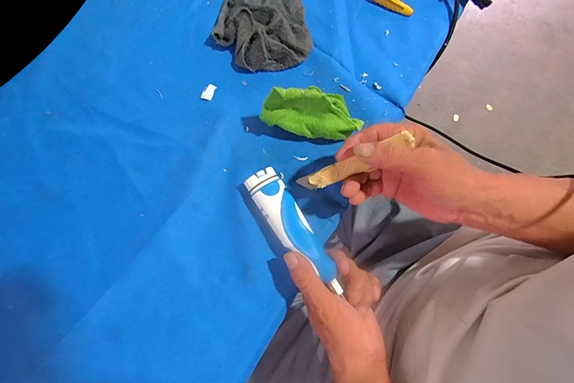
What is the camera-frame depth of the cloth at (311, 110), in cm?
31.5
